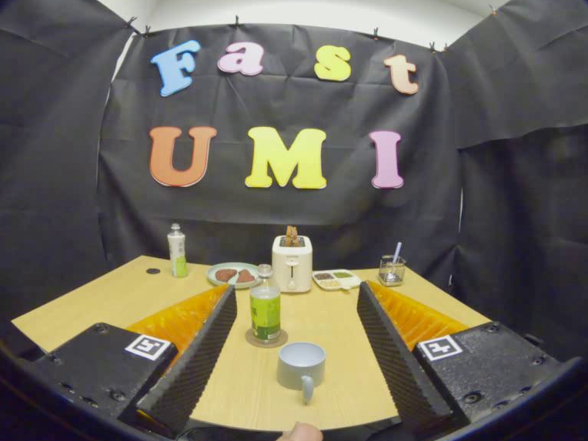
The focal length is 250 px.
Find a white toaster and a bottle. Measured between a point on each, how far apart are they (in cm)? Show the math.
White toaster: at (289, 257), depth ~ 68.3 cm
Bottle: at (176, 238), depth ~ 73.4 cm
Difference in the image plane ~ 38.3 cm
Depth difference = 73.4 - 68.3 = 5.1 cm
Total distance = sqrt(difference in the image plane**2 + depth difference**2) = sqrt(38.3**2 + 5.1**2) = 38.6 cm
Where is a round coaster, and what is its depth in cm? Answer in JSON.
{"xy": [279, 340], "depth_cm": 40.6}
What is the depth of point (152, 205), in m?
0.933
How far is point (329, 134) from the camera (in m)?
1.079
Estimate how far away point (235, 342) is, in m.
0.377
